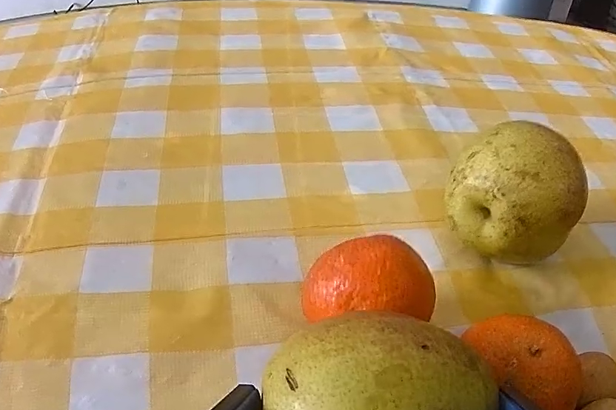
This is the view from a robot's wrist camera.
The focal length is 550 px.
**Question:** the pear located at column 517, row 194 how wide
Tell me briefly.
**Answer:** Something like 0.055 m.

**Question:** Report the depth value at the pear located at column 517, row 194. Tell me briefly.
**Answer:** Around 0.210 m.

